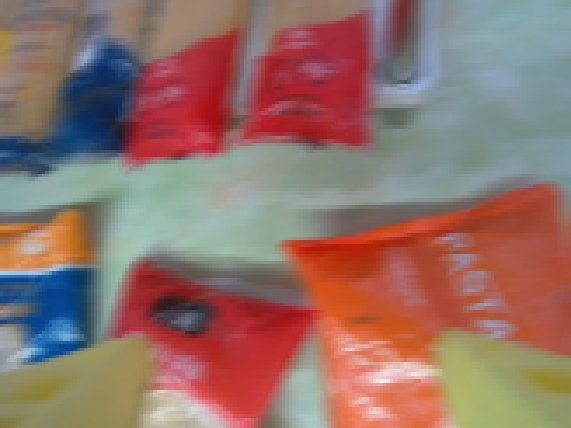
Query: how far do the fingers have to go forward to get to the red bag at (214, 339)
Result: about 4 in
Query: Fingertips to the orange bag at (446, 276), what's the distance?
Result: about 6 in
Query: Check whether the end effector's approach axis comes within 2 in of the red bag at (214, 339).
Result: no
